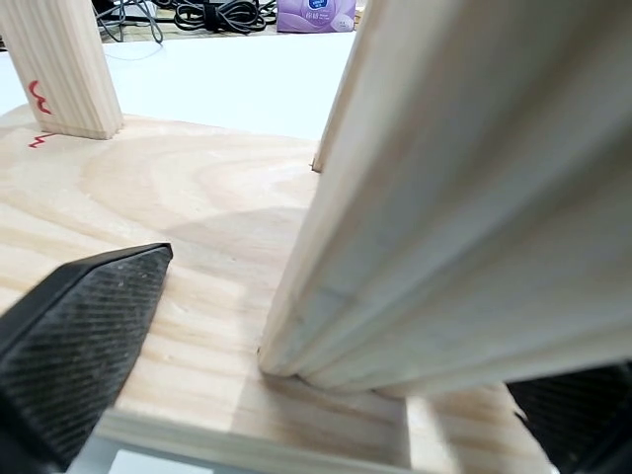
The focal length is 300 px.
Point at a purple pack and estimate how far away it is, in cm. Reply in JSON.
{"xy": [299, 15], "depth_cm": 46.0}
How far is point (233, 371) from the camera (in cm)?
7.9
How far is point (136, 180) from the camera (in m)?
0.135
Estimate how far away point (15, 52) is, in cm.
15.7
